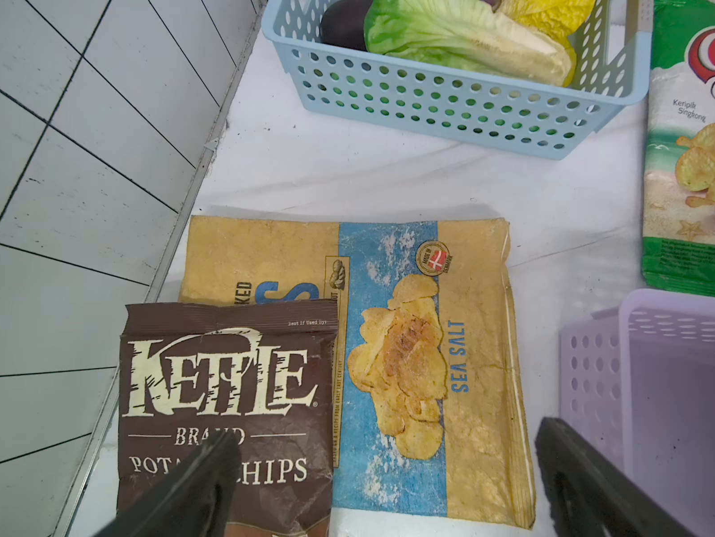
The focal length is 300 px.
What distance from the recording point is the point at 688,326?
0.630 ft

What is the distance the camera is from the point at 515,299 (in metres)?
0.26

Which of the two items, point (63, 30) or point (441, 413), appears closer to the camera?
point (441, 413)

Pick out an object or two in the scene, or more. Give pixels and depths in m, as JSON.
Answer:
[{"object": "brown Kettle bag", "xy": [224, 381], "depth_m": 0.219}, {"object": "tan sea salt bag", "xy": [404, 352], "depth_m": 0.235}]

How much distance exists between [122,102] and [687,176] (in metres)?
0.52

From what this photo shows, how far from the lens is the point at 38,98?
0.24 m

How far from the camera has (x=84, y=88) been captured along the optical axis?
0.858 ft

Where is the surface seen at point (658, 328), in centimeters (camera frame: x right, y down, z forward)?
(21.9, 4.1, 20.9)

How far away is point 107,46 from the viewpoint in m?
0.26

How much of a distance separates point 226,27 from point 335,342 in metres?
0.36

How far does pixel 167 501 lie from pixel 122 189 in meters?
0.32

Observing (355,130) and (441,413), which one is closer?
(441,413)

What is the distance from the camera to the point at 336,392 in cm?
23.1

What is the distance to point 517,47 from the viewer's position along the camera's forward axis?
0.734 feet

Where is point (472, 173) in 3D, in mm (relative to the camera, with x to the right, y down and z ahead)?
(110, -84, 283)

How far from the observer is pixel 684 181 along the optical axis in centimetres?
25.8
